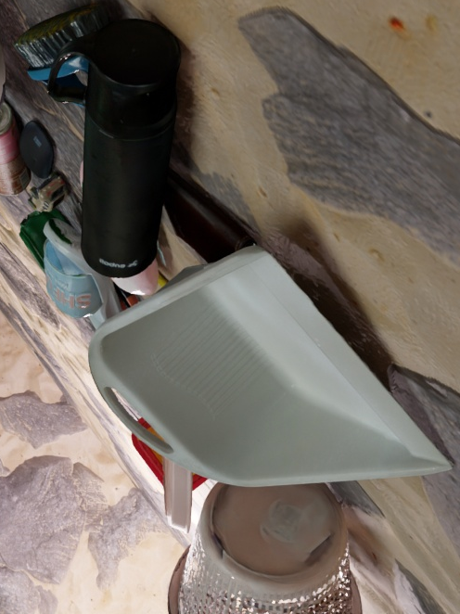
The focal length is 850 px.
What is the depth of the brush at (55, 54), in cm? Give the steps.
Opposite edges: (95, 2), (63, 101)
True span parallel to the image plane ≈ 8.1 cm
Span in the image = √((95 - 63)² + (101 - 2)²) = 104 px
Depth = focal length × true span / span in the image = 850 × 8.1 / 104 = 66.2 cm
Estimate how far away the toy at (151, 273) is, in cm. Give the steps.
Opposite edges: (78, 178), (160, 287)
True span parallel to the image plane ≈ 14.0 cm
Span in the image = √((160 - 78)² + (287 - 178)²) = 136 px
Depth = focal length × true span / span in the image = 850 × 14.0 / 136 = 87.5 cm
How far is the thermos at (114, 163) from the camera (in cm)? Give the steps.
Opposite edges: (124, 18), (101, 274)
True span parallel to the image plane ≈ 19.8 cm
Span in the image = √((124 - 101)² + (274 - 18)²) = 257 px
Depth = focal length × true span / span in the image = 850 × 19.8 / 257 = 65.5 cm
